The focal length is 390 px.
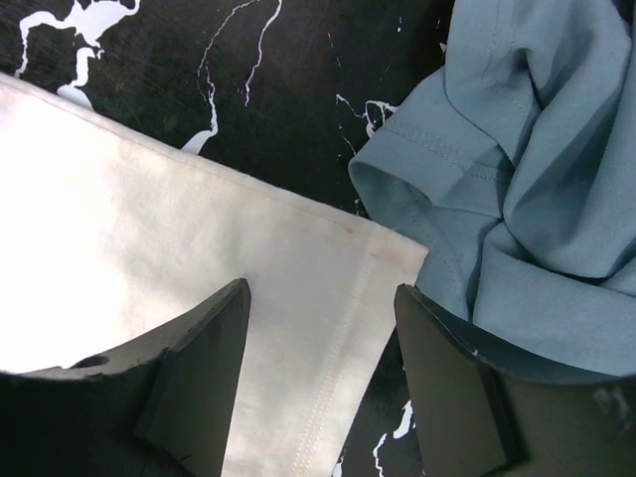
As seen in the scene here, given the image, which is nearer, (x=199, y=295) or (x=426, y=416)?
(x=426, y=416)

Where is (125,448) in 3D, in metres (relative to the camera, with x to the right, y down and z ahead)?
(-0.032, 0.033, 0.062)

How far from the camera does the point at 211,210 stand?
0.14 metres

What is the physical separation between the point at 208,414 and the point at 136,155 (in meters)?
0.09

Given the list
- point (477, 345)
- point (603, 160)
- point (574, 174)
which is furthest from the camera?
point (574, 174)

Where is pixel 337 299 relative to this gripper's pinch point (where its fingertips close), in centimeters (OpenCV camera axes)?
(0.8, 0.4, 1.1)

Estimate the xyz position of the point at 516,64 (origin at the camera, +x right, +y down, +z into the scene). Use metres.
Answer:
(0.076, -0.070, 0.150)

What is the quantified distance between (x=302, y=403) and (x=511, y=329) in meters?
0.09

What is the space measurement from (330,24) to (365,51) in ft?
0.06

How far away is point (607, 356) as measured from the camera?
5.73 inches

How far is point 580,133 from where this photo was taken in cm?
14.7

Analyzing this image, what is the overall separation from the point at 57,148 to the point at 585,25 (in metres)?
0.19

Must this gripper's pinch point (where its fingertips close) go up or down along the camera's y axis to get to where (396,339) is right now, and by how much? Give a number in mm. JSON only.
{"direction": "down", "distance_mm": 26}

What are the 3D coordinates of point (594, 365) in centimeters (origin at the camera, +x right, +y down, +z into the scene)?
(10.6, 4.7, 14.9)

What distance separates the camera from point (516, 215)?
165mm

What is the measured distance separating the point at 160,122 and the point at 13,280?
7.1 centimetres

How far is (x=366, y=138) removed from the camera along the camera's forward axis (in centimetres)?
15.9

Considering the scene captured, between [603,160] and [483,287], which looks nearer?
[603,160]

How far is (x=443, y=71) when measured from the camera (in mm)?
158

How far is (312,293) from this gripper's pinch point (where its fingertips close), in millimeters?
9

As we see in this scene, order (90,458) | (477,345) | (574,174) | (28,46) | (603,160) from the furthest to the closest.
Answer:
(574,174)
(603,160)
(28,46)
(477,345)
(90,458)

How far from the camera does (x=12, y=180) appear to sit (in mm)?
121

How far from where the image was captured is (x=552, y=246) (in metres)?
0.15

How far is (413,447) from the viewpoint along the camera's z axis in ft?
0.66

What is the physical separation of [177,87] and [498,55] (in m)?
0.12

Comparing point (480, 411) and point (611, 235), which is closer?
point (480, 411)

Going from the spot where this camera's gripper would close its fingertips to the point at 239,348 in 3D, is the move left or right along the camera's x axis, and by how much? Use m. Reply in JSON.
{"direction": "left", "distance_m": 0.027}
